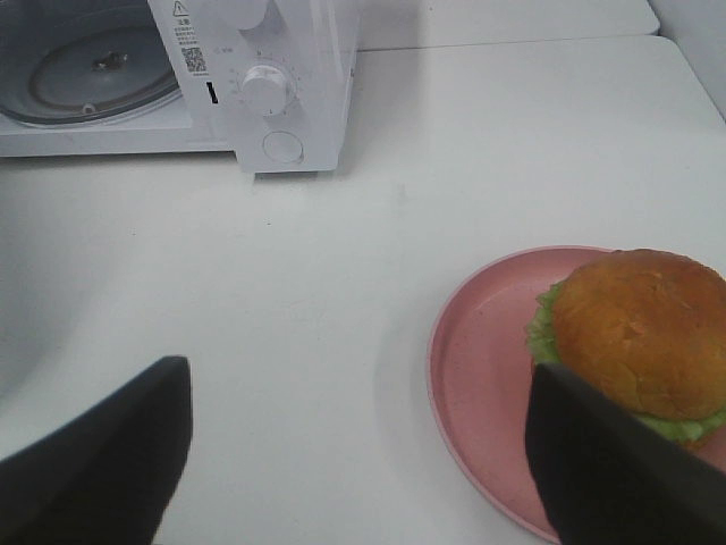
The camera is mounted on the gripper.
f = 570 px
Would the gripper still be short of the burger after advancing 3.5 inches in the direction it points?
Yep
Where does the pink plate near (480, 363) sit, left or right, with respect to the gripper?
Right
Before grasping the burger, does the gripper need to go left?
Nope
What's the remaining forward stroke to the pink plate?
9.1 inches
